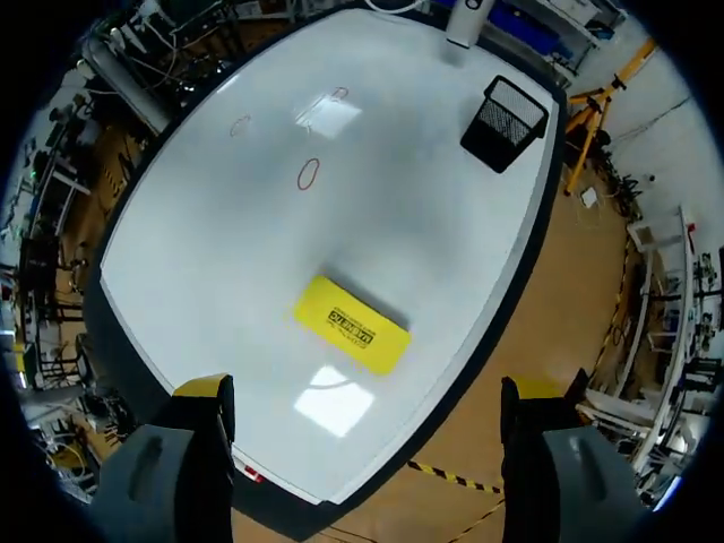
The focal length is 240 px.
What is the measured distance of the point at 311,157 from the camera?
0.262 meters

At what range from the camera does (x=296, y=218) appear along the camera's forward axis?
252mm

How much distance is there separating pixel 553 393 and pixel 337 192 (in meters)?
0.261

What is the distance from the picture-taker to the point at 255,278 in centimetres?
24.4

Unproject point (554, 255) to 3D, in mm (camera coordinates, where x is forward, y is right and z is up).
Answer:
(1090, 1107, 129)

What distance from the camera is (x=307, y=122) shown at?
26.8 cm

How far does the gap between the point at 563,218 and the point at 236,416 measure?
176.8cm

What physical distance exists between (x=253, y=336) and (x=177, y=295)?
13.1 centimetres

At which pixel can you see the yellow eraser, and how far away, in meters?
(350, 324), 0.215 meters

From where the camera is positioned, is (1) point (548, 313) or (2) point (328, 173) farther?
(1) point (548, 313)

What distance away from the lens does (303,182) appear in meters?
0.258

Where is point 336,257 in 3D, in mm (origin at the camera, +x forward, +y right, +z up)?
(248, -33, 21)

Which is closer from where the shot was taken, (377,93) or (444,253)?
(444,253)

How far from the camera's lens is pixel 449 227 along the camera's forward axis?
10.03 inches

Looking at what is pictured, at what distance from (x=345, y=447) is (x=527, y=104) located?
18.45 inches

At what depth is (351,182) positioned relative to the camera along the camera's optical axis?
0.848ft

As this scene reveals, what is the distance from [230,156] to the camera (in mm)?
261
